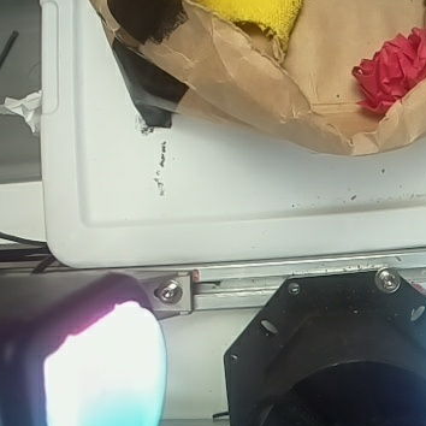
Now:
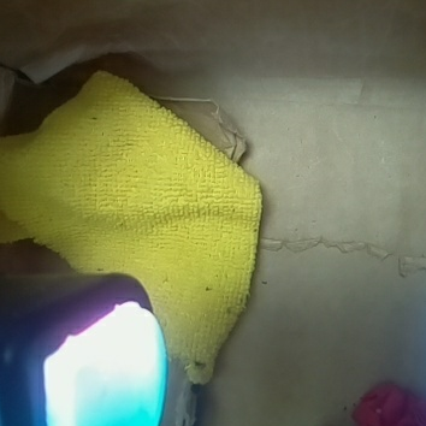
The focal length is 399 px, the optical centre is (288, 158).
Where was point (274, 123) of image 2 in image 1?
out of view
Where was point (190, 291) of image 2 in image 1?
out of view
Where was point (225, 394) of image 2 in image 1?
[294, 64]
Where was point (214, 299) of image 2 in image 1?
out of view
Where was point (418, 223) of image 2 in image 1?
out of view
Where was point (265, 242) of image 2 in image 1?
out of view
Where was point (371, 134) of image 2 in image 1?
out of view
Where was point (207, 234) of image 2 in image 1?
out of view
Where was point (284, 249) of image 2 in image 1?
out of view
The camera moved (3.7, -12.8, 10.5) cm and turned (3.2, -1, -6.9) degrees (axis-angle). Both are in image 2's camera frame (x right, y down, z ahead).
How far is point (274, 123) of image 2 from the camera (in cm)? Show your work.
Same point in image 1: out of view, so can't triangulate
Depth ≈ 15.0 cm
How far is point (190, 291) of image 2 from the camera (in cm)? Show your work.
Same point in image 1: out of view, so can't triangulate
Depth ≈ 13.4 cm
